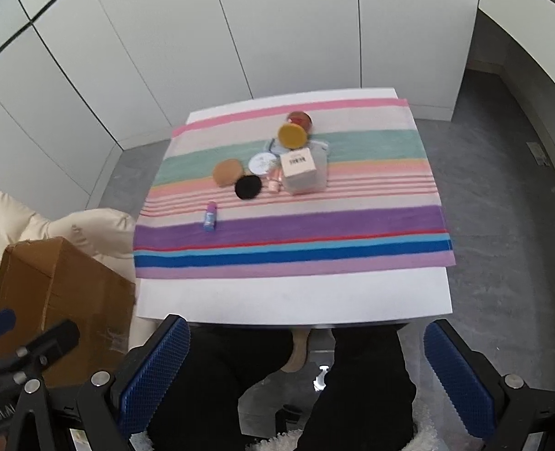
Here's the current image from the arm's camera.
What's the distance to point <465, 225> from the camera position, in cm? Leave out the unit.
84
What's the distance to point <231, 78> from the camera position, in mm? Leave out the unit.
1056
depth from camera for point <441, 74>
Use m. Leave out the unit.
0.87
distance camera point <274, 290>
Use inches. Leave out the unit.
17
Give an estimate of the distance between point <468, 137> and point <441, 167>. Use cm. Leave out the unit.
27
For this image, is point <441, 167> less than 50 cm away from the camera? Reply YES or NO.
NO
